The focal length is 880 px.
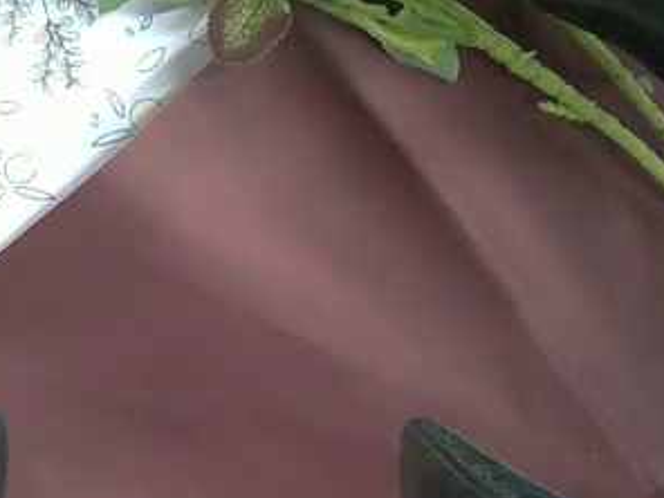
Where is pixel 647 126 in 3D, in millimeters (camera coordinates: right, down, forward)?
(98, -38, 298)

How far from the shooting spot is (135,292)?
23.7 centimetres

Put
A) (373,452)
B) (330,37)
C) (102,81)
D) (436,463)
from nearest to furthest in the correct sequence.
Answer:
(436,463), (102,81), (330,37), (373,452)

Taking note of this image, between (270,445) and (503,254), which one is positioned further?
(503,254)

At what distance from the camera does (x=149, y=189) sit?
232 millimetres

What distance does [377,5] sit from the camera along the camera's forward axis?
0.793 feet

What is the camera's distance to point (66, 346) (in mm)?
233

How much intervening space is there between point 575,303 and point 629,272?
0.074ft

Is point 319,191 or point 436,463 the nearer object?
point 436,463

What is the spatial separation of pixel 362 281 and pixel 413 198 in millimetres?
29

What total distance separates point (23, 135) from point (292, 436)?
0.384 ft

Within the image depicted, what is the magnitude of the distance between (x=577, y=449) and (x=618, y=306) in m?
0.051

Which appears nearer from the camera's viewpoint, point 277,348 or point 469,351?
point 277,348

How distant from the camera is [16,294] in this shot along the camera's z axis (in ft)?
0.739

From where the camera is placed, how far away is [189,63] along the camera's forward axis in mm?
238

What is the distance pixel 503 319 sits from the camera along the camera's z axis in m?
0.288

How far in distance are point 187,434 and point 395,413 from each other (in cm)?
6.7

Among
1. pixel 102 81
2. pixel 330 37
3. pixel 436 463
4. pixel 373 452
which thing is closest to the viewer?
pixel 436 463

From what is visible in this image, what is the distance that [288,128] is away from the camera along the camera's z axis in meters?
0.247

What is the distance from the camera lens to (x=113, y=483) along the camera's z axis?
243mm

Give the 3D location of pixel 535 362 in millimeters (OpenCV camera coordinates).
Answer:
(65, 37, 297)

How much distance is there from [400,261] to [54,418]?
111mm

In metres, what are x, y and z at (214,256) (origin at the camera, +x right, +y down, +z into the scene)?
(-0.033, 0.002, 0.244)
